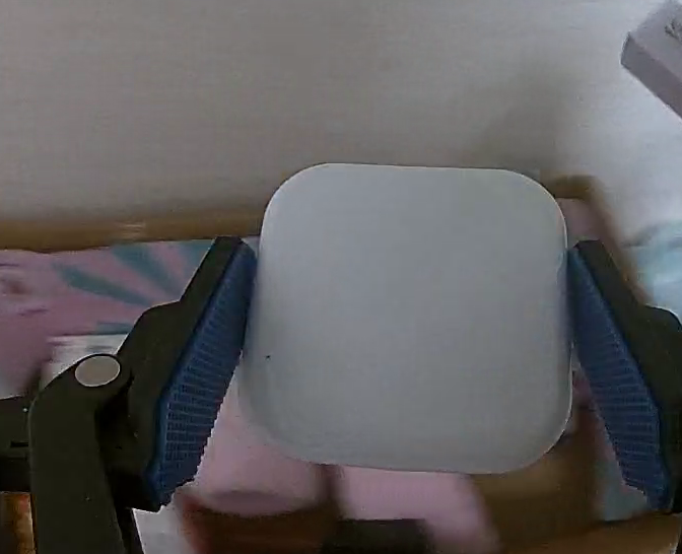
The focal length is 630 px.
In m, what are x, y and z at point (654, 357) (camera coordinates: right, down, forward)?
(0.043, 0.013, 0.080)

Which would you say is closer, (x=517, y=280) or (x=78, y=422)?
(x=78, y=422)

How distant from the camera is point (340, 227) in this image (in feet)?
0.39

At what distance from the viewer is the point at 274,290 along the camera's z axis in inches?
4.68

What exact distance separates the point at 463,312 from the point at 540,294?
0.048 feet

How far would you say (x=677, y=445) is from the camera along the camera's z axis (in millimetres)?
69

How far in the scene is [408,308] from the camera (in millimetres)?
115

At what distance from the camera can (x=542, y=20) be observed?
28.2cm

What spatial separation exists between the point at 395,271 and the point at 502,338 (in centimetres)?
2.4

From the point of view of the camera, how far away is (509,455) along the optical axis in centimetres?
10.8

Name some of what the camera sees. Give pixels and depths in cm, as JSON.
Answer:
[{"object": "white rounded case", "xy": [406, 320], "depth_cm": 11.5}]

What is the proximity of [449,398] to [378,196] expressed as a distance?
41 mm

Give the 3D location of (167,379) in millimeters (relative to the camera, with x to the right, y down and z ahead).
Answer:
(-24, 15, 83)

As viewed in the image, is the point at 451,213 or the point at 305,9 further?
the point at 305,9

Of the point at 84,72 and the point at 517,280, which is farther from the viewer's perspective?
the point at 84,72

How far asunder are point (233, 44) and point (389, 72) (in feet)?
0.26

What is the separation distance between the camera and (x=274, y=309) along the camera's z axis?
11.8cm

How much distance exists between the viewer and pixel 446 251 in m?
0.12
